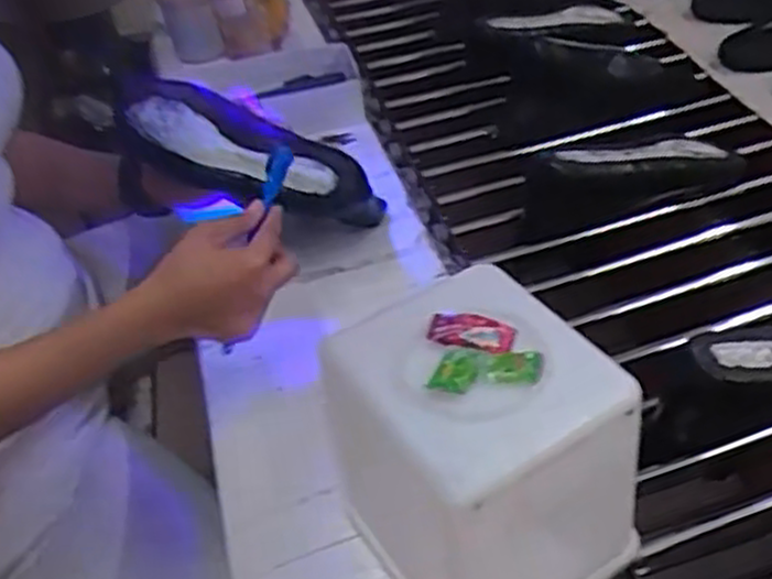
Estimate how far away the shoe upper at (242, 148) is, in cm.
82.6
